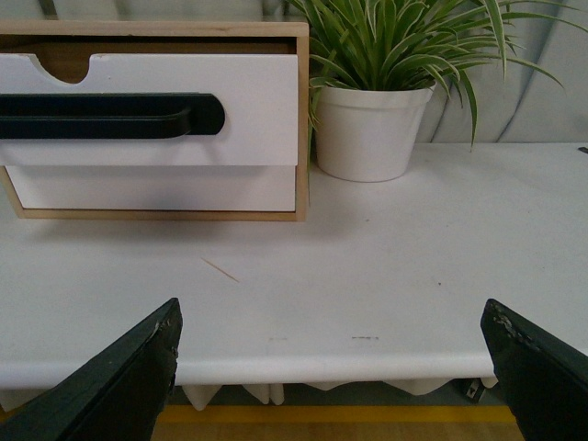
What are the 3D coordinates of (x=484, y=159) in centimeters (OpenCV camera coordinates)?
(32.0, -11.0, 61.1)

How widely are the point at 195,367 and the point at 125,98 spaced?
205mm

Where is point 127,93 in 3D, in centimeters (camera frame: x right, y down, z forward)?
(-12.8, -10.1, 27.9)

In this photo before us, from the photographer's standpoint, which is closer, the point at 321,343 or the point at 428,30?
the point at 321,343

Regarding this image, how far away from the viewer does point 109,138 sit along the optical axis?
277 millimetres

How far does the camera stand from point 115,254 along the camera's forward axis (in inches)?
15.20

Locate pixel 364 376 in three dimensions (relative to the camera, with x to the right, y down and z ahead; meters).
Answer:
(0.051, 0.112, 0.269)

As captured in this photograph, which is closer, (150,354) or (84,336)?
(150,354)

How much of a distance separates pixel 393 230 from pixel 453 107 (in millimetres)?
332

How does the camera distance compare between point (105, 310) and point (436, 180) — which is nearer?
point (105, 310)

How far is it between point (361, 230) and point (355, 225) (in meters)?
0.011

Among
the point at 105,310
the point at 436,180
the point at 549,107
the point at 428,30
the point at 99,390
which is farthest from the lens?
the point at 549,107

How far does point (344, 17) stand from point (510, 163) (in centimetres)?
36.6

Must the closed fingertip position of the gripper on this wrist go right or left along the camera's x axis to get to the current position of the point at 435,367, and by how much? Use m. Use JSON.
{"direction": "right", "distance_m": 0.097}

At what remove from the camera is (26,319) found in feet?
1.015

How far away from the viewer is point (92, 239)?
0.409m

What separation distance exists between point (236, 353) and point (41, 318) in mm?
176

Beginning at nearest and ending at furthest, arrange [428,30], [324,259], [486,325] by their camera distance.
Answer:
1. [486,325]
2. [324,259]
3. [428,30]

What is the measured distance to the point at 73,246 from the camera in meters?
0.397

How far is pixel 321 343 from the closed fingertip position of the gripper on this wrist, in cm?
19.7

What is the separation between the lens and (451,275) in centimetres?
35.7

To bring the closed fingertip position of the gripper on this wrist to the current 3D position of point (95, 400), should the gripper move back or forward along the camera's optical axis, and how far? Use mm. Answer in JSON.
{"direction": "back", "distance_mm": 36}

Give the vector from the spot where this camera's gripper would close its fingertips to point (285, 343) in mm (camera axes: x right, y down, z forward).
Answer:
(-15, 70, 184)

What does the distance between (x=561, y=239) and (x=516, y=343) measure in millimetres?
410

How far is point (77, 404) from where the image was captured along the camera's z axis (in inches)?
2.47

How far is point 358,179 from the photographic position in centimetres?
53.7

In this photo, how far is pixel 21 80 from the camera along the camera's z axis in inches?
11.70
